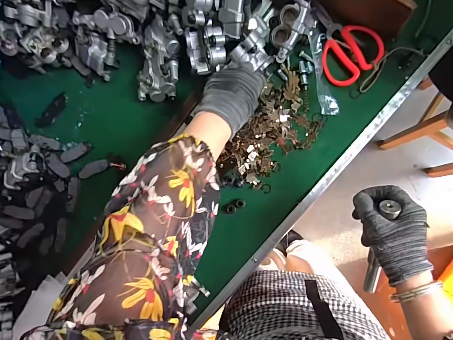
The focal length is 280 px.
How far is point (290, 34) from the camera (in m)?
0.44
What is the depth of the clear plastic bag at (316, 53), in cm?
48.4
